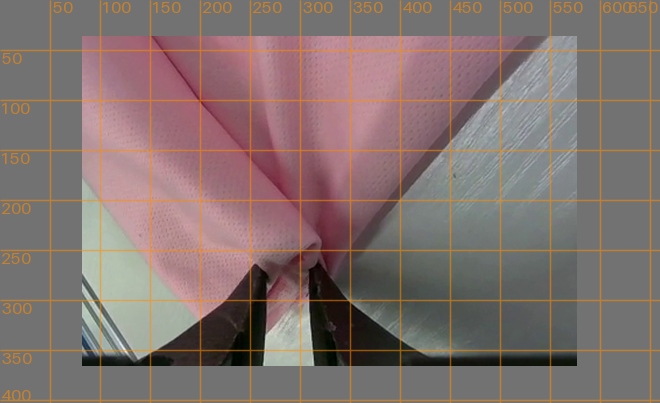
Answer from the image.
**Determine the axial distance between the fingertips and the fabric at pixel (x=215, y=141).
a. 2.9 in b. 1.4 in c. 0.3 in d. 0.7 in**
b

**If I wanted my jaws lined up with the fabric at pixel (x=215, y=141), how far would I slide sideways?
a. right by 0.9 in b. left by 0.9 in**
b

